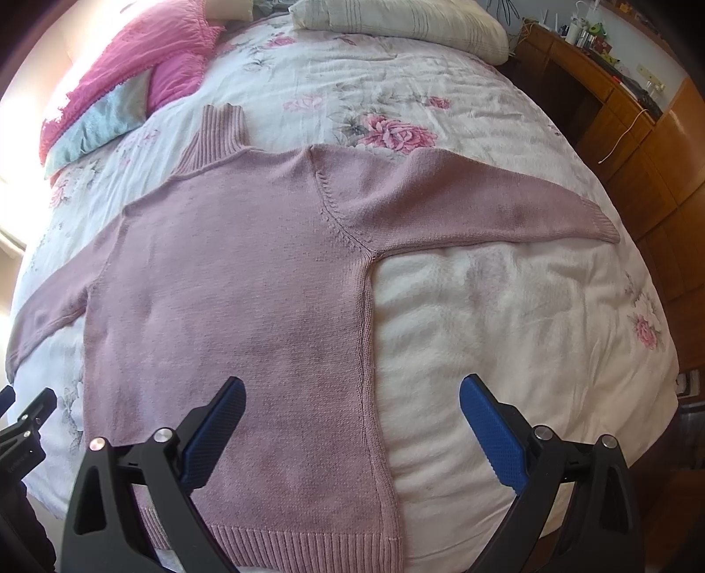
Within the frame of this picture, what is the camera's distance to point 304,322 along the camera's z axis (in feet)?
0.869

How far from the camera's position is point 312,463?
226 mm

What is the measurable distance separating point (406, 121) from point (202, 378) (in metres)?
0.482

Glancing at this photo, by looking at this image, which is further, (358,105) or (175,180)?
(358,105)

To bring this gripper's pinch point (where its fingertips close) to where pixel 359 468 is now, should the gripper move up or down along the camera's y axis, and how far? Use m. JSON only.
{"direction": "down", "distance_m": 0.125}

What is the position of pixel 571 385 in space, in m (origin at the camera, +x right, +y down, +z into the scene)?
(0.267, 0.105, 0.236)

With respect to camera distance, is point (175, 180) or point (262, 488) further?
point (175, 180)

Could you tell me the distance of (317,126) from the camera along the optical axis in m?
0.358

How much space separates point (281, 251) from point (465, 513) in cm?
35.7

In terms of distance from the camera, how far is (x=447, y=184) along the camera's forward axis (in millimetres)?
314

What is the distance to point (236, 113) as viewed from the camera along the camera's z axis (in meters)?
0.355

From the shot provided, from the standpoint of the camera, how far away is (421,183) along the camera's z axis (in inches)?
12.10

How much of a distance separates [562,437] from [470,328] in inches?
7.41

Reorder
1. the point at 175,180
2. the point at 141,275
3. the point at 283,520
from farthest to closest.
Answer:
the point at 175,180
the point at 141,275
the point at 283,520

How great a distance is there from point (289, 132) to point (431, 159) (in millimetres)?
223

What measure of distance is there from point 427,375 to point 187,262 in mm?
308

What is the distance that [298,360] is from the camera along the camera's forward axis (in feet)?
0.838

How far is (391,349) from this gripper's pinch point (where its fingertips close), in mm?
136

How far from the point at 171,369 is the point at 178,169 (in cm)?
32.2

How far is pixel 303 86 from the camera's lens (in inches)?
15.98

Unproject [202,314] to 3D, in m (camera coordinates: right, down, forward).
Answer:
(-0.168, 0.017, 0.270)

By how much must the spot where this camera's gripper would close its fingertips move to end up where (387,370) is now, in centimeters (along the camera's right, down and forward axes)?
(3.3, 3.2, 12.4)

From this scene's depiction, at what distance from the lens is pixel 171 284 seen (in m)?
0.286

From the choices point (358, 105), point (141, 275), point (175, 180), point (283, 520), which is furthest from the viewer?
point (358, 105)

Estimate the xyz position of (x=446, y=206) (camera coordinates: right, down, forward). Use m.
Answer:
(0.119, -0.118, 0.315)

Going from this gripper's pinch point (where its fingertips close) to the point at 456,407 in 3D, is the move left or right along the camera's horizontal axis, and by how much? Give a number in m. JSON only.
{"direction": "right", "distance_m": 0.102}

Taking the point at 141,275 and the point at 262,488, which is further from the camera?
the point at 141,275
